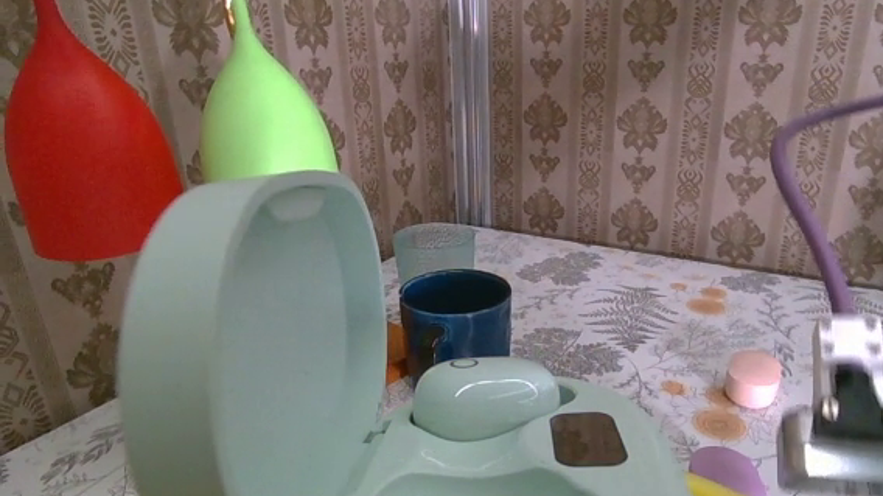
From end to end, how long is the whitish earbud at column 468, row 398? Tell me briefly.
About 20 millimeters.
